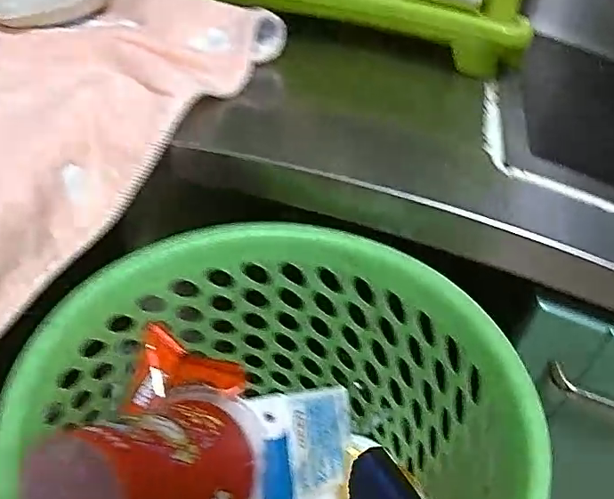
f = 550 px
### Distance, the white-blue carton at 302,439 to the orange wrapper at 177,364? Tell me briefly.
Estimated: 9.2 centimetres.

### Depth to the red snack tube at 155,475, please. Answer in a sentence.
It's 19.5 centimetres away.

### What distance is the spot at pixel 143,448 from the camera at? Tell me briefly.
Looks like 20.0 centimetres.

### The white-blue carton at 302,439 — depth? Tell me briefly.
Looks like 29.0 centimetres.

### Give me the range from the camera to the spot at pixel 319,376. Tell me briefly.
Roughly 39.7 centimetres.

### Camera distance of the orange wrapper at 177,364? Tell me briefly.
Roughly 32.3 centimetres.

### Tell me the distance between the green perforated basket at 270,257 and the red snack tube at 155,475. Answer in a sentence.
It comes to 17.2 centimetres.

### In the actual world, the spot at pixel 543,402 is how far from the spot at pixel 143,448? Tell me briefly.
Estimated: 32.3 centimetres.

